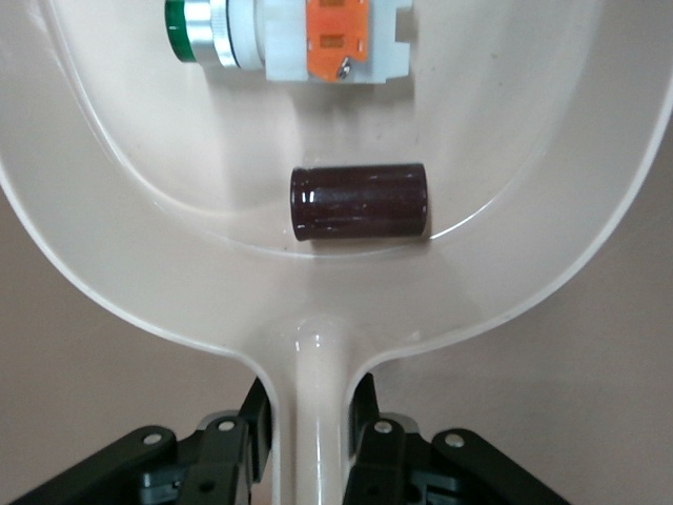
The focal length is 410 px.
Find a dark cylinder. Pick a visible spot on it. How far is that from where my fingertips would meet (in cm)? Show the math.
Where the fingertips would meet: at (314, 411), depth ≈ 16.4 cm
Dark cylinder: at (380, 200), depth ≈ 17.2 cm
Forward = object depth - fingertip depth = 17.2 - 16.4 = 0.8 cm
Right of the fingertips ≈ 2.7 cm
Down from the fingertips ≈ -8.6 cm
Distance = sqrt(forward^2 + right^2 + down^2) = sqrt(0.8^2 + 2.7^2 + (-8.6)^2) = 9.0 cm
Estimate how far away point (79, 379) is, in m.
0.28
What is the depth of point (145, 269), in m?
0.15
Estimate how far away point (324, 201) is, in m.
0.17
